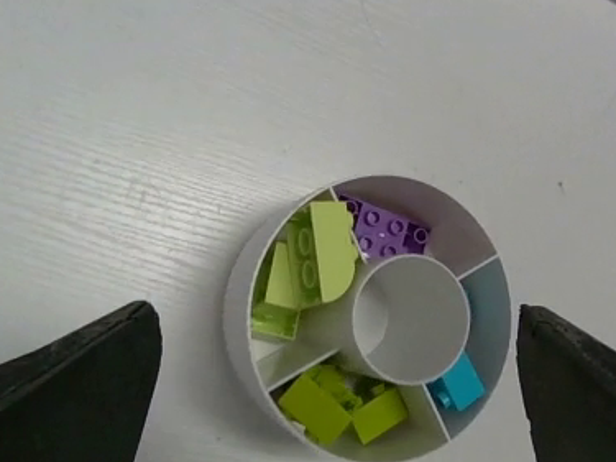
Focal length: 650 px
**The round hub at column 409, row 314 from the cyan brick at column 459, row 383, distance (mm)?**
49 mm

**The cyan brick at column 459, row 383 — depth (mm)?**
337 mm

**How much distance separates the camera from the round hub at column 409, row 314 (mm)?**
326 mm

